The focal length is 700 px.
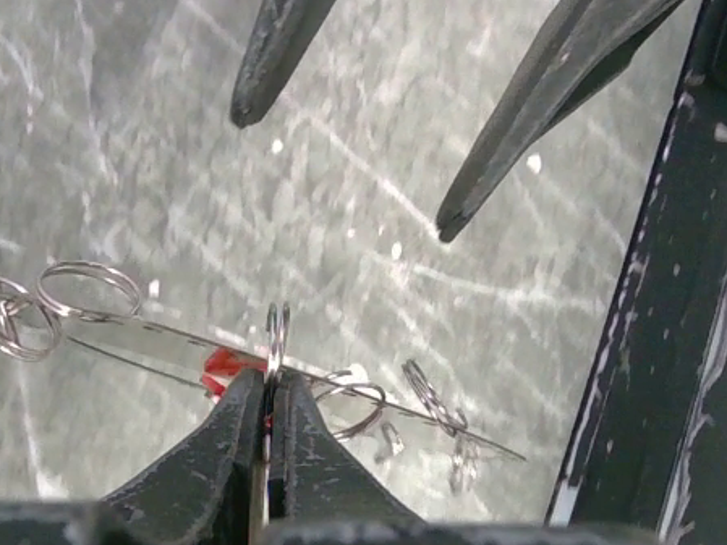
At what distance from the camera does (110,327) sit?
380 mm

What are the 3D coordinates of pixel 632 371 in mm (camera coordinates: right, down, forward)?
(159, 59, 428)

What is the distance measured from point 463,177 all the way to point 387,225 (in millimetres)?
278

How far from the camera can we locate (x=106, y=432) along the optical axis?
36.7cm

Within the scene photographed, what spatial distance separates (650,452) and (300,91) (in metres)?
0.299

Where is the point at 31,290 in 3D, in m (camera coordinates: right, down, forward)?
(-0.186, 0.010, 0.377)

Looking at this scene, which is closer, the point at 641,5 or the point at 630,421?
the point at 641,5

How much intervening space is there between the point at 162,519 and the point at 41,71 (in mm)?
403

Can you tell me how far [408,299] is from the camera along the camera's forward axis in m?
0.414

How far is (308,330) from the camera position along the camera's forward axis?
400mm

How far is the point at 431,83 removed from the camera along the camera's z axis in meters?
0.448

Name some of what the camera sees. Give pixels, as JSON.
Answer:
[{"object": "keyring", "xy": [88, 291]}]

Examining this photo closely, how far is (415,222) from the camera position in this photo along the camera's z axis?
426mm

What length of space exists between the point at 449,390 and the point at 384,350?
44 mm

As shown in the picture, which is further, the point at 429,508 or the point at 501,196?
the point at 501,196

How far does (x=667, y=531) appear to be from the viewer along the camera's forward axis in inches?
16.00

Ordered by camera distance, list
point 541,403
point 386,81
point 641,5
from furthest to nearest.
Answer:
point 386,81, point 541,403, point 641,5

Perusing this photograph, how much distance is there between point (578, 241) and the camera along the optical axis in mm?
442
